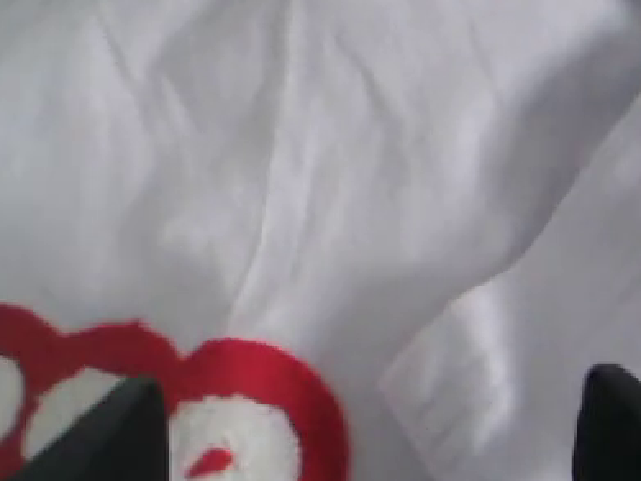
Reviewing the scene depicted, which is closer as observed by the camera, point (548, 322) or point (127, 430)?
point (127, 430)

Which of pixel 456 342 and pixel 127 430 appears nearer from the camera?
pixel 127 430

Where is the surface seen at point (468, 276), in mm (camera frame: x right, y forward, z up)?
(34, 185, -8)

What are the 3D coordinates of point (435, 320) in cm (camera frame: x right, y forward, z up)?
(2.6, 18.4, -1.8)

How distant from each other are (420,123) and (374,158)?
0.045 feet

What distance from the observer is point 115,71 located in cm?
20.9

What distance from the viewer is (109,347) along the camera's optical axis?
0.197 meters

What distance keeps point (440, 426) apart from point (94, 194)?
102 millimetres

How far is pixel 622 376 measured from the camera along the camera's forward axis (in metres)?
0.114

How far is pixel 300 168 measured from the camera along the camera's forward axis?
7.66 inches

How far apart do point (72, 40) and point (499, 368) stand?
5.36 inches

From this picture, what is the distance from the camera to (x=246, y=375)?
0.185 meters

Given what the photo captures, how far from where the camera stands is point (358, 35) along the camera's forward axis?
0.625 ft

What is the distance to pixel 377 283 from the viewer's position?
0.189m

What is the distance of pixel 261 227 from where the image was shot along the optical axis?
0.641 feet

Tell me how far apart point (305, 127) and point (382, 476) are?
0.082 metres

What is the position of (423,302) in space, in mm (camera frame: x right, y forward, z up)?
(24, 186, -14)

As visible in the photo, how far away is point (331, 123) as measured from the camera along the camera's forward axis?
0.193 metres

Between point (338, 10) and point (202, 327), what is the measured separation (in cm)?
8.1

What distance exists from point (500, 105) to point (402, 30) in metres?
0.029

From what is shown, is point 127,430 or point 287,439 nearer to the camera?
point 127,430
